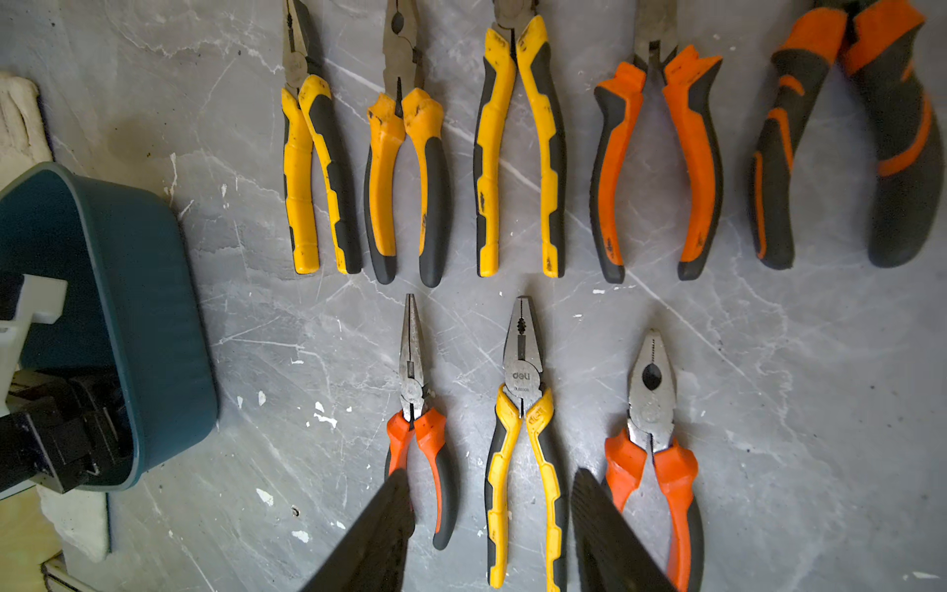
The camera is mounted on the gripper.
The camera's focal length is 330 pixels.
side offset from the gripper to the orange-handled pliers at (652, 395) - right 3.3 inches
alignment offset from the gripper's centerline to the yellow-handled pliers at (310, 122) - left 4.6 inches, up 3.4 inches
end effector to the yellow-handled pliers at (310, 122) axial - 7.2 inches
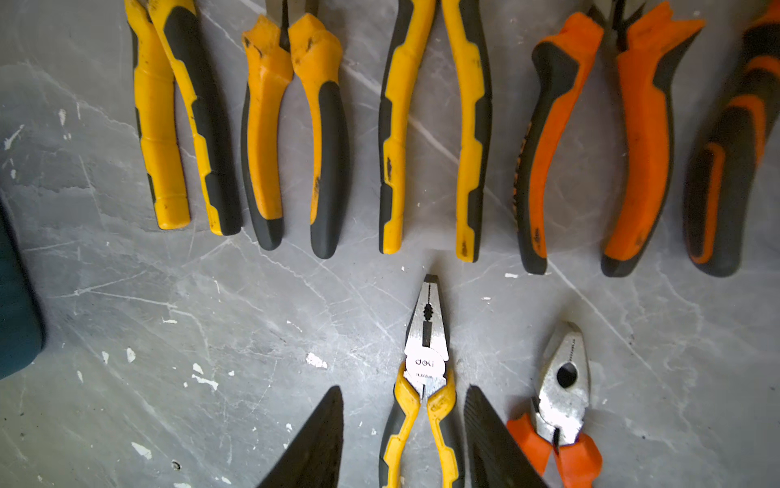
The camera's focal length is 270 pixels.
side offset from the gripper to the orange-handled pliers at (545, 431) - right 2.9 inches
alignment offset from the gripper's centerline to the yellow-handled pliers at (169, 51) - left 4.7 inches, up 4.3 inches
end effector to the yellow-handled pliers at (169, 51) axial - 4.1 inches
